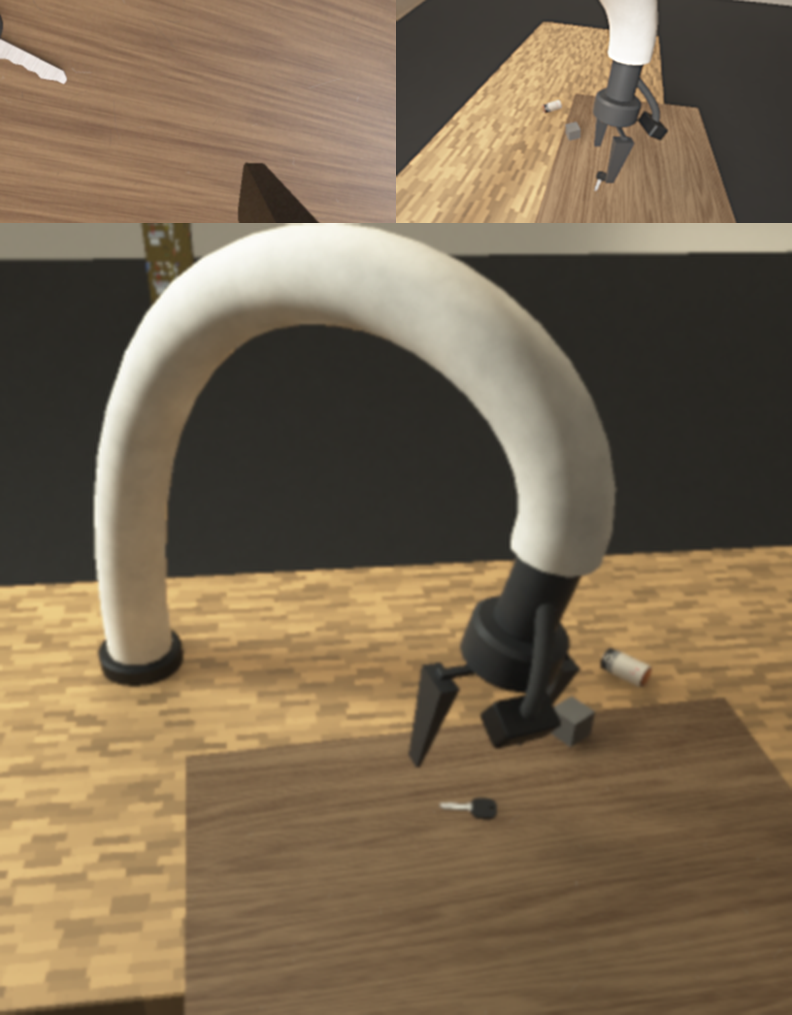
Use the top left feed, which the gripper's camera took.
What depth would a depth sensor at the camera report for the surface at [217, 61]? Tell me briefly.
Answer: The surface at [217, 61] sits about 19.4 centimetres away.
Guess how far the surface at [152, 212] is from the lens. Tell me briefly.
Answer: 22.6 centimetres.
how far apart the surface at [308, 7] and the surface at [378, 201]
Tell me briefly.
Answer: About 12.3 centimetres, straight-line.
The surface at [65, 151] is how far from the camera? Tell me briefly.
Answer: 19.6 centimetres, roughly.
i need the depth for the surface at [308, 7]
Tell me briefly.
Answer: 19.2 centimetres or so.
